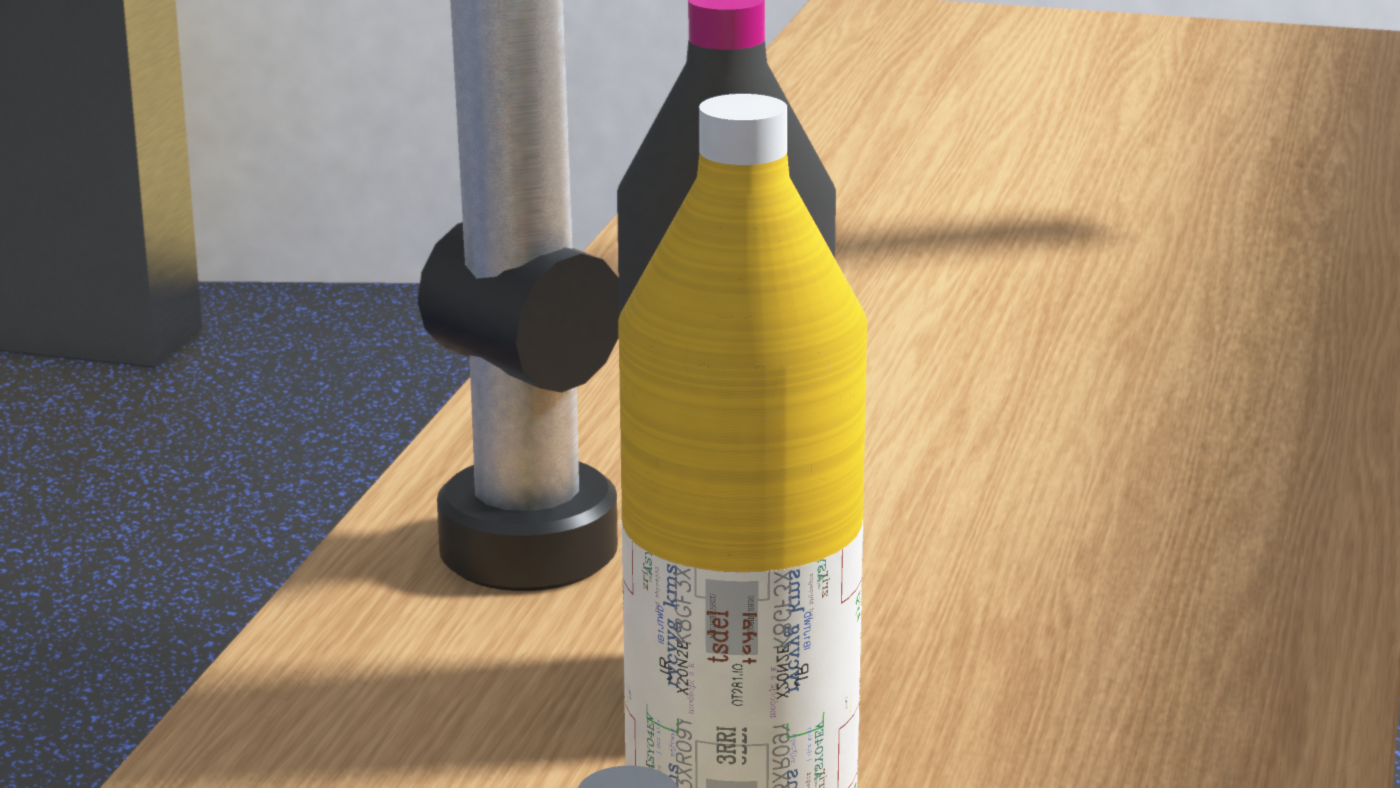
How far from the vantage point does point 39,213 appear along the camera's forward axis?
3896 millimetres

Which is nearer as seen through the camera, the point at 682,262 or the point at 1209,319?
the point at 682,262

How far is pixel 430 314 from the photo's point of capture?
126.3cm

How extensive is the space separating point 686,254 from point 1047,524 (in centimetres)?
45.8

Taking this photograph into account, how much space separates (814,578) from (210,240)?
339.2 centimetres

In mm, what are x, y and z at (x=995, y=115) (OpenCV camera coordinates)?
(212, -200, 1958)

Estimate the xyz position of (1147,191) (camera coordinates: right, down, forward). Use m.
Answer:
(0.296, -0.134, 1.803)

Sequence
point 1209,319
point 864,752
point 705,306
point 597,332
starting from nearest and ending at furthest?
point 705,306
point 864,752
point 597,332
point 1209,319

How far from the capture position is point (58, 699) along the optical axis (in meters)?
3.060

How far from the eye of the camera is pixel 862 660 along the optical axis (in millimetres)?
1216

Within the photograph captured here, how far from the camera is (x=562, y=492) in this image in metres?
1.283

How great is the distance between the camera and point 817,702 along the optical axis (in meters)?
0.985

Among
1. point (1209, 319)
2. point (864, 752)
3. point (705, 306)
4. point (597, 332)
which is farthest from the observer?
point (1209, 319)

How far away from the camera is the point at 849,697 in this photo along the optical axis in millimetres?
1002

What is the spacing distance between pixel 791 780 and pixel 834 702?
32 millimetres

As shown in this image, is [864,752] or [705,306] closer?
[705,306]

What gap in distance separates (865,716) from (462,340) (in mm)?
257

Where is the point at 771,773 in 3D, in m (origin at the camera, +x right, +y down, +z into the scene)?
(0.026, 0.137, 0.988)

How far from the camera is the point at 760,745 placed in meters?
0.982

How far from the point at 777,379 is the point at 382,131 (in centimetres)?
330.3

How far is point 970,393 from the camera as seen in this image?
149.3 cm

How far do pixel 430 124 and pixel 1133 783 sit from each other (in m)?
3.149

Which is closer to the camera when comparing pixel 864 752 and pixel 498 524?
pixel 864 752
